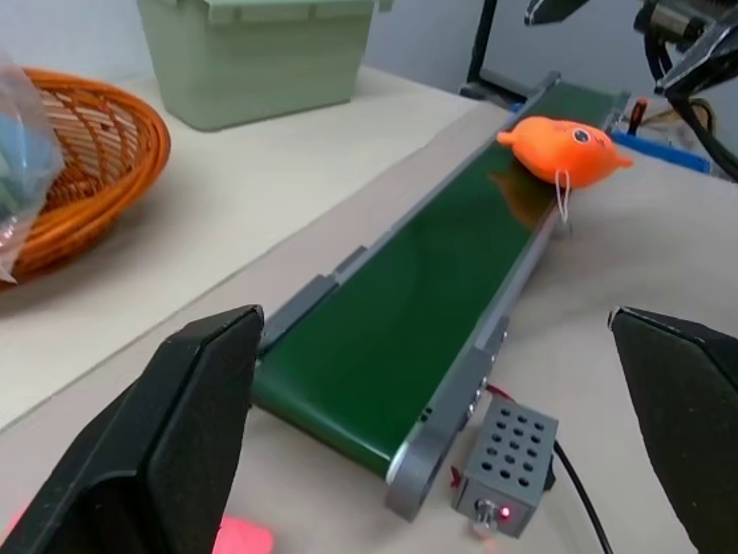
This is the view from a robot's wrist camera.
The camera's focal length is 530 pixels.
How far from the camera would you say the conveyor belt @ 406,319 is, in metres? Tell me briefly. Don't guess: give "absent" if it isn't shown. The camera is 0.281 m from the conveyor belt @ 406,319.
